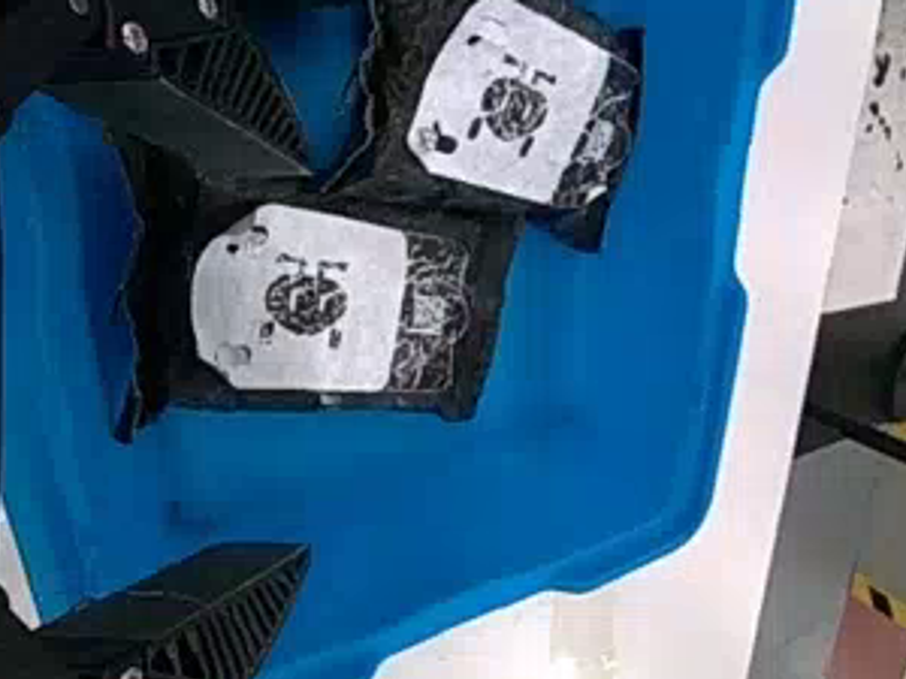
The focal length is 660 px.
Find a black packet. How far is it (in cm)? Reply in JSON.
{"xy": [249, 324], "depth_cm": 18.8}
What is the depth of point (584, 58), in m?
0.220
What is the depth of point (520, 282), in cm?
29.5
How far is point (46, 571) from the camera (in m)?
0.162
